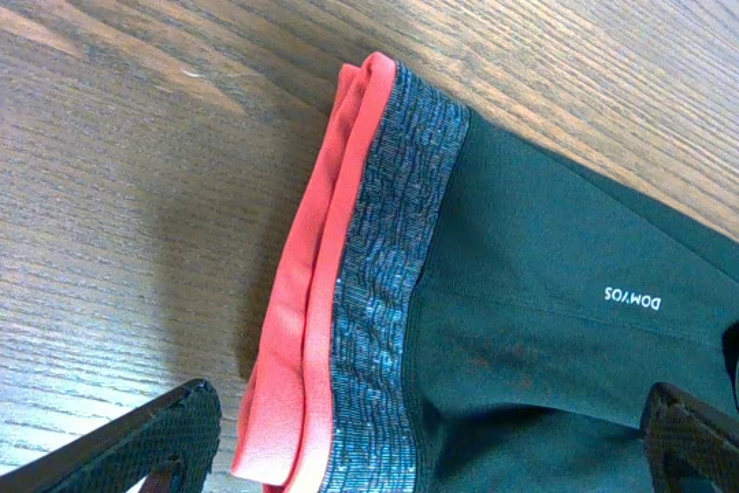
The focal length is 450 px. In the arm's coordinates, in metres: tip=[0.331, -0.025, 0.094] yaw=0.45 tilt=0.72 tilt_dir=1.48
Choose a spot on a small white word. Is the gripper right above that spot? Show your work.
Small white word: pixel (615, 295)
Going straight down, the gripper lands at: (337, 365)
Error right in the image ~ 0.161 m
Error up in the image ~ 0.030 m
Image right, in the arm's axes = (cos(yaw), sin(yaw)) = (cos(0.45), sin(0.45)) = (0.900, 0.435)
Image up, in the arm's axes = (-sin(yaw), cos(yaw)) = (-0.435, 0.900)
Move = error right * image right + error up * image up = 0.161 * (0.900, 0.435) + 0.030 * (-0.435, 0.900) = (0.132, 0.097) m
New position = tip + move = (0.331, -0.025) + (0.132, 0.097) = (0.463, 0.072) m
Length of the move = sqrt(0.132**2 + 0.097**2) = 0.164 m
Lined up (within 0.02 m)? 0.164 >= 0.02, so no
